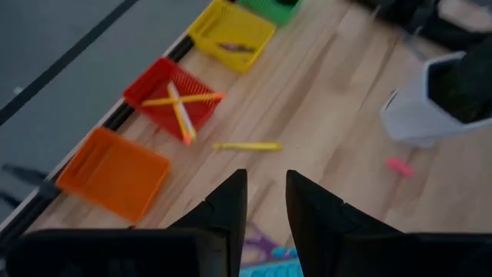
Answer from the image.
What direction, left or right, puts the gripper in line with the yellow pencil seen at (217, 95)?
left
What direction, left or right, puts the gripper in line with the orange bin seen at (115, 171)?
left
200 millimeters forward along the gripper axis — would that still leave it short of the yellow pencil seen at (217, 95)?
yes
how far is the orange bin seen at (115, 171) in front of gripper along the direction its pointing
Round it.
31 centimeters
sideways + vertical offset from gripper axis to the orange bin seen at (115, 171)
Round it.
26 centimeters to the left; 16 centimeters down
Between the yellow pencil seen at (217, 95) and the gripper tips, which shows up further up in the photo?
the yellow pencil seen at (217, 95)
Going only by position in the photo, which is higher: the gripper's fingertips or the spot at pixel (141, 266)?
the gripper's fingertips
